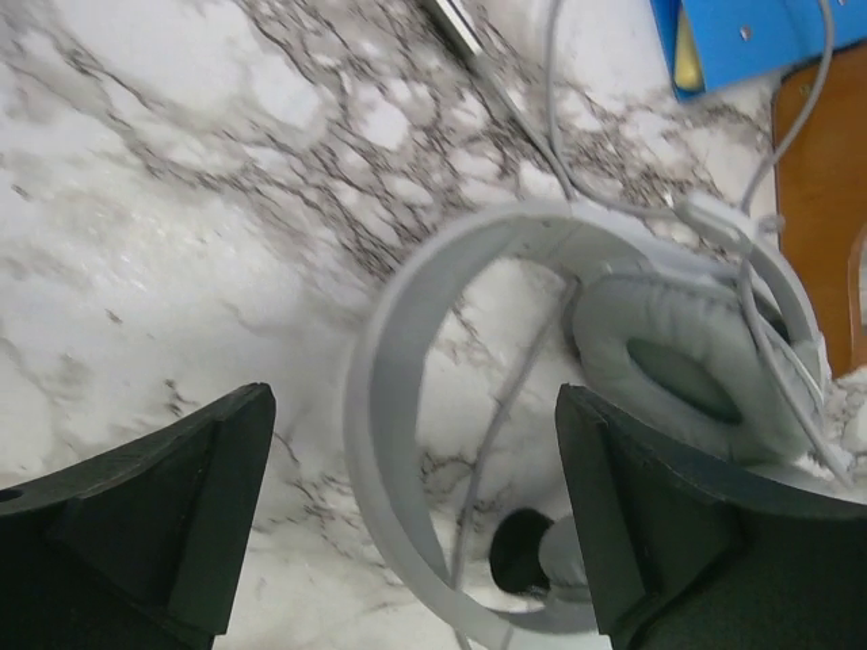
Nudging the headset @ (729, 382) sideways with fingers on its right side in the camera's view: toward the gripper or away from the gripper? toward the gripper
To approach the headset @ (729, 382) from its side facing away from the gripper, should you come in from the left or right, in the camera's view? right
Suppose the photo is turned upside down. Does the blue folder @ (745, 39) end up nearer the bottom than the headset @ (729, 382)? yes
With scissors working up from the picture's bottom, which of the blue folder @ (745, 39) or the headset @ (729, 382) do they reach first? the headset
